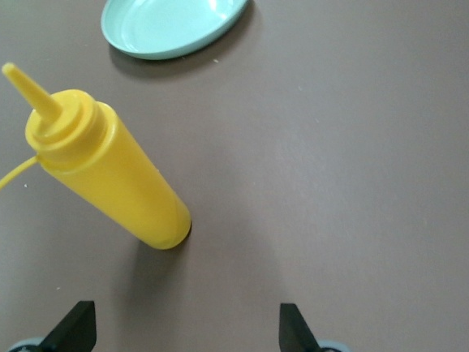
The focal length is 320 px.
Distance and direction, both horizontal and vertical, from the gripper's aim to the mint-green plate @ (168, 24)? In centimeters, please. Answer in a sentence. The horizontal and vertical correction to target the mint-green plate is 4.2 cm left and 25.0 cm up.
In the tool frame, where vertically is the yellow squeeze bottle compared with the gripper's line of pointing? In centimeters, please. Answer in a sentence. The vertical component of the yellow squeeze bottle's offset from the gripper axis, in the wrist image, is 6.7 cm up.
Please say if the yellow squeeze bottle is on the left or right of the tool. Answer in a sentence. Compared with the jaws, the yellow squeeze bottle is off to the left.
